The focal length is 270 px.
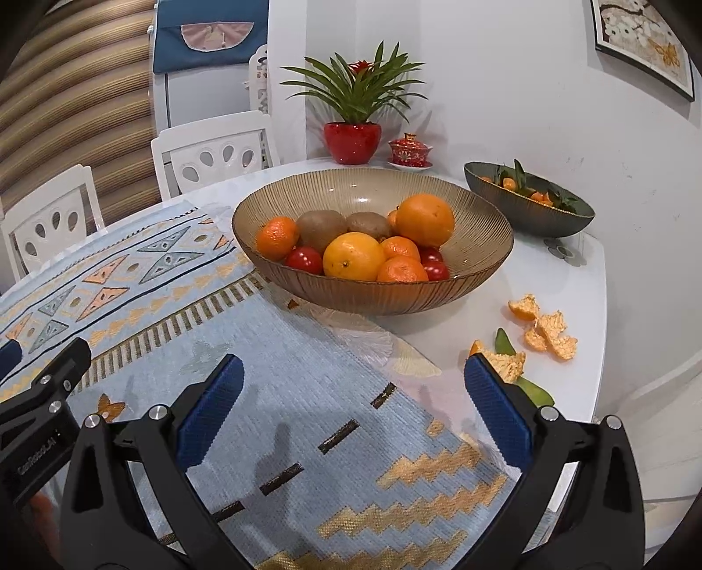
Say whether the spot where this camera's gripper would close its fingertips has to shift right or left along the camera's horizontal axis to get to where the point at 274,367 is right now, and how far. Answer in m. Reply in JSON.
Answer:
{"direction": "left", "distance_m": 0.052}

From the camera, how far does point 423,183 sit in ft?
1.12

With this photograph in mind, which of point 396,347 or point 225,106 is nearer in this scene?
point 396,347

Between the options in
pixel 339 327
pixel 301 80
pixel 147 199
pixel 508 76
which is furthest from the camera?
pixel 147 199

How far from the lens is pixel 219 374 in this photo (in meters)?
0.09

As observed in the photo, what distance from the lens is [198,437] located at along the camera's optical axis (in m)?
0.06

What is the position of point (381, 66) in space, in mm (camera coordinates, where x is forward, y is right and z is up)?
(570, 84, 591)

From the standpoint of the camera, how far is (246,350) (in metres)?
0.18

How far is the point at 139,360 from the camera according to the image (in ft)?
0.54

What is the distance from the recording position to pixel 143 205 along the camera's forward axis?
133.3 centimetres

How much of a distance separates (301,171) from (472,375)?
0.63 meters

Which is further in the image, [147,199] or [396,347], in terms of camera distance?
[147,199]

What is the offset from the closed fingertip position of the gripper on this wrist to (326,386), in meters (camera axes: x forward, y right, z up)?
(0.031, -0.016, -0.029)

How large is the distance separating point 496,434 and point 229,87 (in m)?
1.33

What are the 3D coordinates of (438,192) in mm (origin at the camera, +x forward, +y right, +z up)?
(331, 116, 117)

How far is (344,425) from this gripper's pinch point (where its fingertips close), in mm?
46

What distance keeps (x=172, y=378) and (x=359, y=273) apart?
16.7 cm

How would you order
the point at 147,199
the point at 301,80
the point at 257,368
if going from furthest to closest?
1. the point at 147,199
2. the point at 301,80
3. the point at 257,368

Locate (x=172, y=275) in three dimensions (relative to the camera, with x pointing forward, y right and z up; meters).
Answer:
(0.253, -0.196, 0.007)

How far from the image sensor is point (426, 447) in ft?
0.41

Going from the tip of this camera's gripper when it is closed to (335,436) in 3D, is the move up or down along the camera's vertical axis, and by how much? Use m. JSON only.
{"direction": "down", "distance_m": 0.050}

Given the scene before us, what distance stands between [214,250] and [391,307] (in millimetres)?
228

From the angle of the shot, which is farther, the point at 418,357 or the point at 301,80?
the point at 301,80

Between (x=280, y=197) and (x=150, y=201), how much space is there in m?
1.66

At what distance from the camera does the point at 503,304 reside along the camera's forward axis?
0.25 metres

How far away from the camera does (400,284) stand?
5.84 inches

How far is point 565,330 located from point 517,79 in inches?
21.61
